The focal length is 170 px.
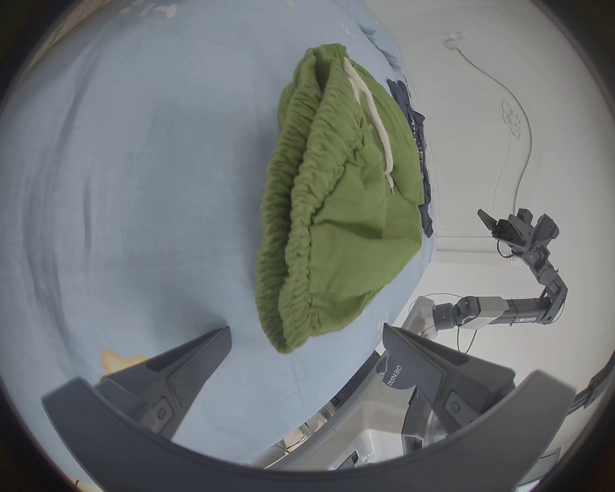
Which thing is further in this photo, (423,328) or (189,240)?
(423,328)

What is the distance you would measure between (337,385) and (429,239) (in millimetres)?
711

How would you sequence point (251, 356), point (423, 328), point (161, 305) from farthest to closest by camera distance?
point (423, 328)
point (251, 356)
point (161, 305)

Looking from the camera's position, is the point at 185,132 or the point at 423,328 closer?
the point at 185,132

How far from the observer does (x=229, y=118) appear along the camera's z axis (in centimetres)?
8.2

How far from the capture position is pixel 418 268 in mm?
480

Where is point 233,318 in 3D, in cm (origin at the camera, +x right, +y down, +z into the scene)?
(-4.4, 4.3, 8.9)

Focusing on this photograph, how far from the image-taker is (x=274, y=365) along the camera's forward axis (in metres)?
0.106

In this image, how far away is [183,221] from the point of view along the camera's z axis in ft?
0.233

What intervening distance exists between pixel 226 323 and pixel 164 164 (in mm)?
92

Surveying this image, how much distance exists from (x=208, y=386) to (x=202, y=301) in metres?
0.056

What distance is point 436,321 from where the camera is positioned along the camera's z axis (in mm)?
395

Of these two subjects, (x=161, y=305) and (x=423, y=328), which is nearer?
(x=161, y=305)

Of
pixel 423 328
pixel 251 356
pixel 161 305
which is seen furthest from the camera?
pixel 423 328

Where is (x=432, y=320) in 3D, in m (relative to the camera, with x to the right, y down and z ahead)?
(0.379, 0.223, 0.400)

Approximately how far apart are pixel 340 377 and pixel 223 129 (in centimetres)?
25.7

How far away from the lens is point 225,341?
0.259 feet

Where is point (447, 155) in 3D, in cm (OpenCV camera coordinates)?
(73.4, -47.7, 63.9)

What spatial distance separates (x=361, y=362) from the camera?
200mm

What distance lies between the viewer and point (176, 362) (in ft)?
0.150

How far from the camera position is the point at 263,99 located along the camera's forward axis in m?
0.096

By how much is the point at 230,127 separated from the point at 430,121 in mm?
1123
